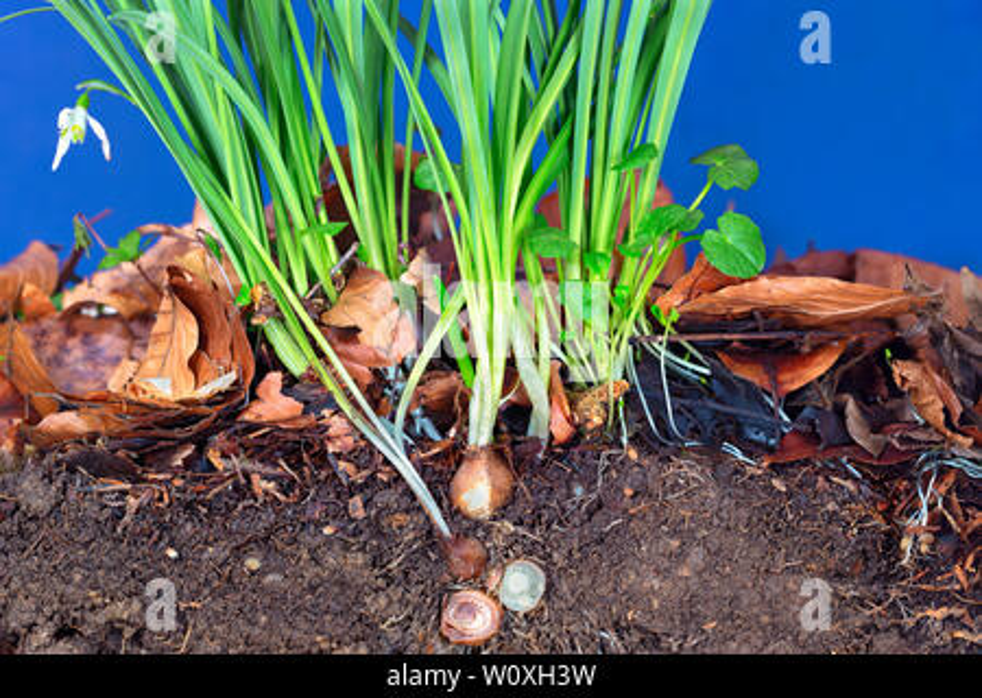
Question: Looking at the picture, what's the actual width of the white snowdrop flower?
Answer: 0.018 metres.

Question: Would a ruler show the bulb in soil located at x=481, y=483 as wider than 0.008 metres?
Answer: Yes.

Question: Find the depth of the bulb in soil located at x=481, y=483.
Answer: 0.441 metres.

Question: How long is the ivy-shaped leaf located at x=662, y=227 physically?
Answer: 0.028 metres.

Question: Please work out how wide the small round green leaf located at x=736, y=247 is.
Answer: 0.021 metres.

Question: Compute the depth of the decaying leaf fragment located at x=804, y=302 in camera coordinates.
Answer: 0.458 metres.

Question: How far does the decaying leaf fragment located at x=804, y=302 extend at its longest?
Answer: 0.083 metres.

